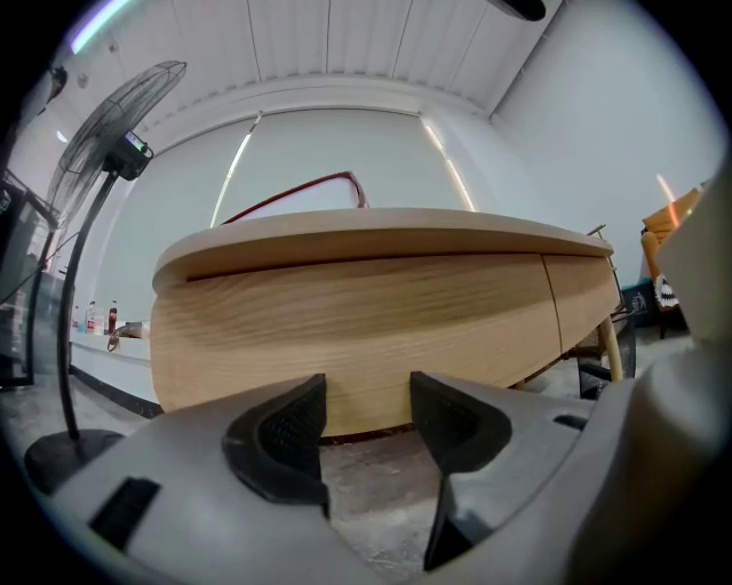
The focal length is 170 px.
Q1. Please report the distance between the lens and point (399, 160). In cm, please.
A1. 113.9 cm

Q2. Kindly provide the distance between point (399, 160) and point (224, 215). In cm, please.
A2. 129.5 cm

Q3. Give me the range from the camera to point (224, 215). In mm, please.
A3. 839 mm

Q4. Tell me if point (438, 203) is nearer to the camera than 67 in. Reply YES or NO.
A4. YES

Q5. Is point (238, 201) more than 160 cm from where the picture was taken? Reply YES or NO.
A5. NO

